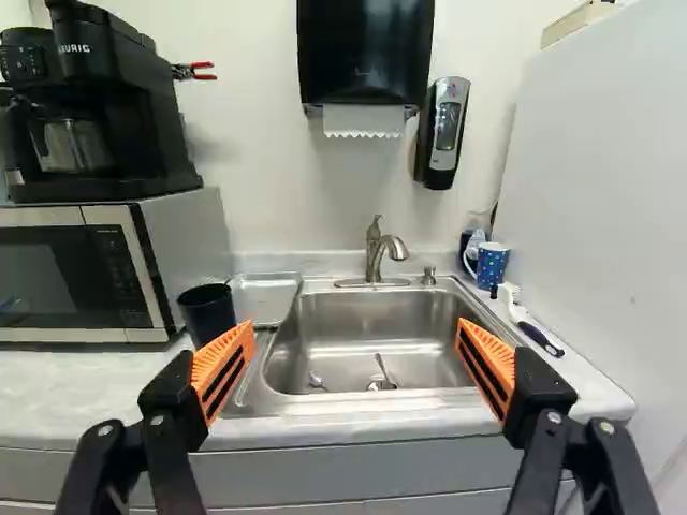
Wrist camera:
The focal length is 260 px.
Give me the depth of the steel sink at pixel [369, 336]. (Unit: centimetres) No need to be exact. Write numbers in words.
eighty-eight centimetres
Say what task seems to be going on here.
Tidying or washing up at a sink
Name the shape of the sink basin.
Rectangular with rounded corners
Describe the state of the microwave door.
The microwave door is shut.
